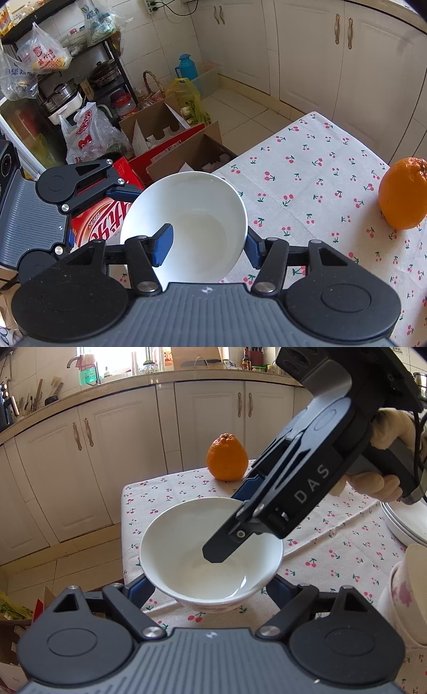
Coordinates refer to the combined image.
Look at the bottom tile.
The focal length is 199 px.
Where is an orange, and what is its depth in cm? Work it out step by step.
Position in the image: (227, 458)
Edges: (210, 474), (243, 447)
Apparent span = sqrt((243 - 210)^2 + (474 - 447)^2) = 43 px
True span ≈ 8.0 cm
Distance = focal length * true span / apparent span = 199 * 8.0 / 43 = 37.0 cm
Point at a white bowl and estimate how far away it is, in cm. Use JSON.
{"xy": [187, 539], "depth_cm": 19.0}
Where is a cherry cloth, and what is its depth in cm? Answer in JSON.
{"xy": [334, 555], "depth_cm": 22.6}
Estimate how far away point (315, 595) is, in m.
0.09
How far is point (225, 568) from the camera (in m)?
0.18
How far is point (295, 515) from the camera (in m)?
0.08
